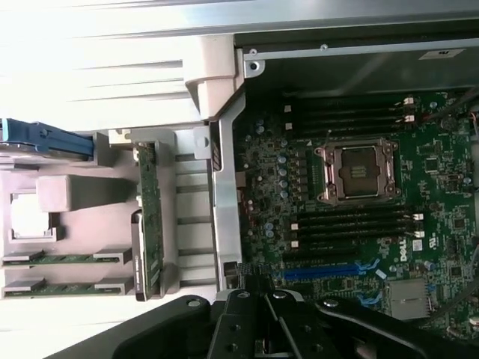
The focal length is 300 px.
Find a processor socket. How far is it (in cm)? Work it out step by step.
Position in the image: (358, 171)
Opposite edges: (324, 174), (393, 170)
Span in pixels = √((393 − 324)² + (174 − 170)²) = 69 px
Actual span ≈ 8.4 cm
Distance from the camera = focal length × actual span ÷ span in pixels = 300 × 8.4 ÷ 69 = 36.5 cm
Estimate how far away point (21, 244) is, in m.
0.360
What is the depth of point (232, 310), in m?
0.095
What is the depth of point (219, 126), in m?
0.219
